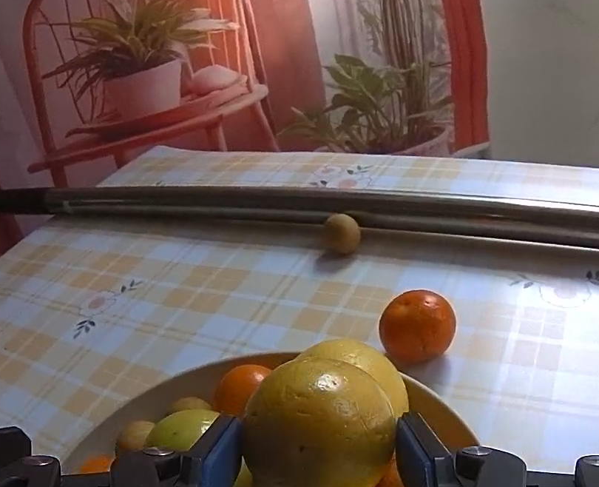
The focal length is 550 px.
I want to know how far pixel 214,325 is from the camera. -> Roughly 341 mm.
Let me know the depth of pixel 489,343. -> Roughly 277 mm.
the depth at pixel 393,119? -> Roughly 1114 mm.
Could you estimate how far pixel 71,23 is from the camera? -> Roughly 842 mm.
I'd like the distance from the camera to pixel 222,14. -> Roughly 925 mm.
